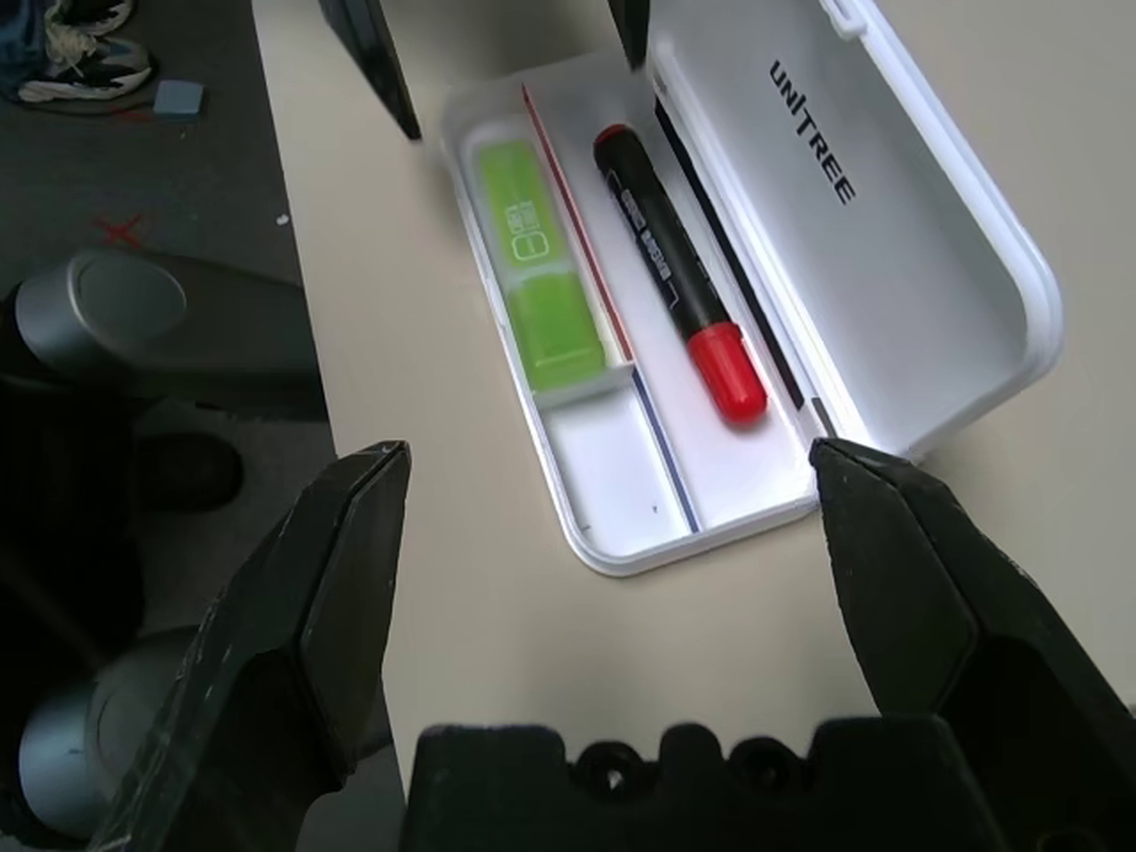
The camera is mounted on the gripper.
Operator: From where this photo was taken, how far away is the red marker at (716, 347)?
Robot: approximately 0.23 m
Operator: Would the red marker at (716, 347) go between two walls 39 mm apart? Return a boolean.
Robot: true
